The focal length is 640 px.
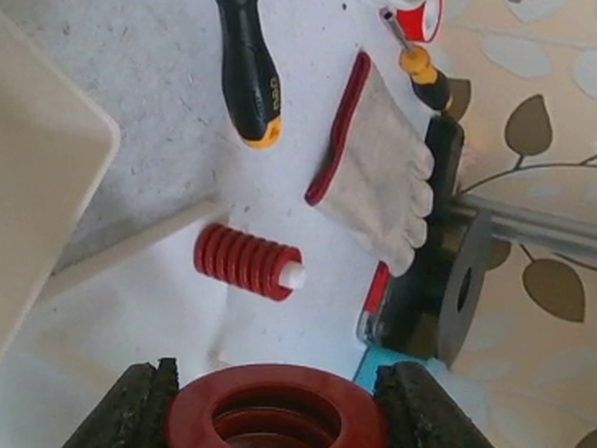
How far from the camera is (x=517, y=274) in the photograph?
88.6cm

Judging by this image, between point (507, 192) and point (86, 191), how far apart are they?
0.775m

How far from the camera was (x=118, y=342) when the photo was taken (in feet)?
1.031

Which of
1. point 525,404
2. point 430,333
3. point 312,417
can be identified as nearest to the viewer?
point 312,417

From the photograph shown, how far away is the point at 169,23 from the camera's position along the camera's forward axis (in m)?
0.308

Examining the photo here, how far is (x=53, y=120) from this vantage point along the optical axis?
19.7cm

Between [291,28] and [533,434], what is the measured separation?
0.595 meters

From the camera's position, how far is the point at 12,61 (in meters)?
0.172

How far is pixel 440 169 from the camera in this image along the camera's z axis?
0.721 meters

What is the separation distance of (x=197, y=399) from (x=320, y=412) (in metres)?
0.017

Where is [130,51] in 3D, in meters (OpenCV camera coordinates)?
(-0.078, -0.080, 0.289)

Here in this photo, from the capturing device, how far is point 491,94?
0.744 metres

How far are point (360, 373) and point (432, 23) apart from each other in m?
0.370

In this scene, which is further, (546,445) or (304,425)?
(546,445)

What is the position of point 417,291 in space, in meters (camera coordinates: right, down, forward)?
(0.134, 0.075, 0.739)

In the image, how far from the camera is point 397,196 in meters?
0.608

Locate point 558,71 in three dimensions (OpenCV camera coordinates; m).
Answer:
(0.276, -0.162, 0.674)

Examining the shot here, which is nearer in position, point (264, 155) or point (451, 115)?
point (264, 155)

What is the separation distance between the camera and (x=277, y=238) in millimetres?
467

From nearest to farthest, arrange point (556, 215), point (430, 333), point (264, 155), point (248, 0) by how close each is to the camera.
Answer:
point (248, 0) → point (264, 155) → point (430, 333) → point (556, 215)

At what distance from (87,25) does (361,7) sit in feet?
0.927

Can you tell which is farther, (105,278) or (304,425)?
(105,278)

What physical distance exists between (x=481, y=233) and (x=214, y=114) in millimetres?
521
